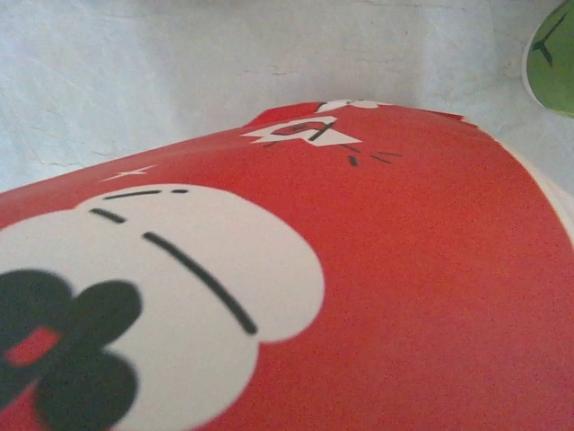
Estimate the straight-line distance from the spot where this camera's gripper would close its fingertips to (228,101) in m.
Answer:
0.19

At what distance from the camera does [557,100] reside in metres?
0.17

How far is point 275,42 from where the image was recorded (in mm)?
225

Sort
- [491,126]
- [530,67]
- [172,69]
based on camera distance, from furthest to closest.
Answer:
[172,69]
[491,126]
[530,67]

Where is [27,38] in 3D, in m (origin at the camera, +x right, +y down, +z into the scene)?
(-0.185, -0.129, 0.253)

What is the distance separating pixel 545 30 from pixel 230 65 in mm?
178

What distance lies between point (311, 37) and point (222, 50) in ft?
0.19

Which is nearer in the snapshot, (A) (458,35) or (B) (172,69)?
(A) (458,35)

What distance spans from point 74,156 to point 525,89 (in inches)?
12.48

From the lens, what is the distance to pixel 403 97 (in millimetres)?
222

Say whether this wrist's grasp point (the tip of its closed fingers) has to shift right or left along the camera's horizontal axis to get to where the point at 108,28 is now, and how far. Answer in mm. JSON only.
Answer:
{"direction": "left", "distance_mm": 122}

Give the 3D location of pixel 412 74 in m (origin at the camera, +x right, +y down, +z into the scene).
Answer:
(0.080, -0.088, 0.217)

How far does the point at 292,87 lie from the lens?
0.760ft

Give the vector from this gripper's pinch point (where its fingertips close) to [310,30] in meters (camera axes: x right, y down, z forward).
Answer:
(0.016, -0.152, 0.127)

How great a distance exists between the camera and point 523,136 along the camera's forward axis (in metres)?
0.22

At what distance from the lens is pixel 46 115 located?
269 millimetres

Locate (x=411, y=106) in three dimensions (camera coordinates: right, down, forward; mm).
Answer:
(81, -70, 222)

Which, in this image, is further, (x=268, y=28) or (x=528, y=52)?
(x=268, y=28)

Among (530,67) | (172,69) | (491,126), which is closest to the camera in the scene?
(530,67)

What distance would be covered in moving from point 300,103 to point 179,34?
0.307 ft

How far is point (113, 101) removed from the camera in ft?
0.84

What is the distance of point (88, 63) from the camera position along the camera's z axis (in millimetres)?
251

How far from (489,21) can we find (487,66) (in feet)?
0.08

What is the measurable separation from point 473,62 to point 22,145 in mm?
333

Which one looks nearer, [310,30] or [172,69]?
[310,30]

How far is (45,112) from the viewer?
26.8cm
